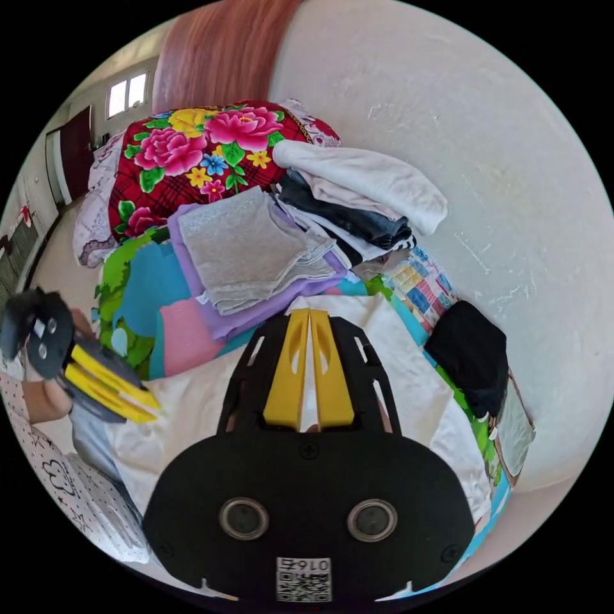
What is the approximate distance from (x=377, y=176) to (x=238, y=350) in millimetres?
425

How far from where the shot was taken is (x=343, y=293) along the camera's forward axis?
1.355 ft

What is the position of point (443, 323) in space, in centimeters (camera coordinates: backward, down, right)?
(-41.9, 3.3, 37.6)

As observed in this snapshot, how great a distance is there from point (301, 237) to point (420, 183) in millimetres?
320

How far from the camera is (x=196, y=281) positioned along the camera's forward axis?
0.29 metres

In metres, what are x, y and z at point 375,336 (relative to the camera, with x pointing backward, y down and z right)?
(-0.353, 0.051, 0.137)

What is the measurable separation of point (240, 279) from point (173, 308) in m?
0.16

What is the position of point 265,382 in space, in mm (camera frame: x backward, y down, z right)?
(-70, 29, -18)

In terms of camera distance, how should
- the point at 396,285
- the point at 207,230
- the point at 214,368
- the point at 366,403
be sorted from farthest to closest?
the point at 396,285
the point at 207,230
the point at 214,368
the point at 366,403

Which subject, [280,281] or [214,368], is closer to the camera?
[214,368]

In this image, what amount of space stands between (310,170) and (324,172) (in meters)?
0.04

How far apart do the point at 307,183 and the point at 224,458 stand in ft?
1.64

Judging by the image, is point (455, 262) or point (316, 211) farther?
point (455, 262)

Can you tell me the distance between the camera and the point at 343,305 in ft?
1.24

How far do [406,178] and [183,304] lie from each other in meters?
0.55

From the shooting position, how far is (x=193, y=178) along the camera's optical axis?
364 mm

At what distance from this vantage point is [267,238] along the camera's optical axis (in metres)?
0.36

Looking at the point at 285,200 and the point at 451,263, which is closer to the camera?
the point at 285,200

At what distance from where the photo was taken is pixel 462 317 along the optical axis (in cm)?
44.2

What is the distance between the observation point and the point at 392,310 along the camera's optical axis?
381 mm

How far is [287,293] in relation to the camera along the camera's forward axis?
31.5cm

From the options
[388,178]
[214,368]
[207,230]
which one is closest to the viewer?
[214,368]

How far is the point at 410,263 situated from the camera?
57.4 centimetres
